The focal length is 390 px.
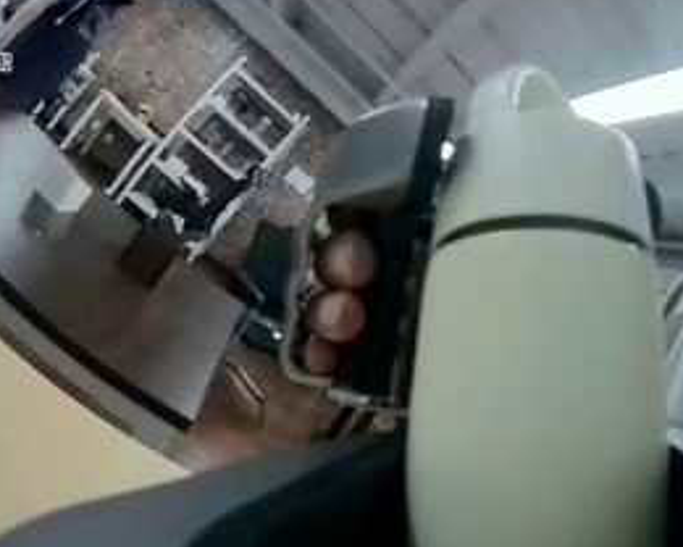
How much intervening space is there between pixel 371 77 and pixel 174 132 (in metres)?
2.296

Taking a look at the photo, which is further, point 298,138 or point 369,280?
point 298,138

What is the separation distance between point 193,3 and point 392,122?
5.536 metres

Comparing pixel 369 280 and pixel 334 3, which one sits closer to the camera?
pixel 369 280

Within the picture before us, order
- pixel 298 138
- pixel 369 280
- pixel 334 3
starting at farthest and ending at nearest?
pixel 298 138 → pixel 334 3 → pixel 369 280

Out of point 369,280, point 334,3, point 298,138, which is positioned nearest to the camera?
point 369,280

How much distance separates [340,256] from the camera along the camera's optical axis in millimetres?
126

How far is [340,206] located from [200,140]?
4819mm

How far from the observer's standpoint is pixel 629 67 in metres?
1.720

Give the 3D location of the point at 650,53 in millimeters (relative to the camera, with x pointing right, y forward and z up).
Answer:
(1589, 1518, 1258)

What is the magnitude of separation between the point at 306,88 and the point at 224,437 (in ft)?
13.121

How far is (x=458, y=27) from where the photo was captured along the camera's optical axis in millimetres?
2298

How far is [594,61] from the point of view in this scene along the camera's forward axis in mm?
1898

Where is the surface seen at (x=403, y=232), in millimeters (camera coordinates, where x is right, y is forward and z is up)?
(19, 126, 13)

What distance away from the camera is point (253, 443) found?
2.390 m

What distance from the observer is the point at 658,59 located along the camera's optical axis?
150.4 cm

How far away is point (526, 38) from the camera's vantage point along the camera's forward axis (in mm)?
2209

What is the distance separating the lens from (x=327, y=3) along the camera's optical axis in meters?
3.926

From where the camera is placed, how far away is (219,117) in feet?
14.736

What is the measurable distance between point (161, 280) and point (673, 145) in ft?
9.410

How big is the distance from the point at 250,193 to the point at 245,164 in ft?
1.394

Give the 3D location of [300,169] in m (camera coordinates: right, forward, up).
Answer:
(-0.525, 4.971, 1.235)
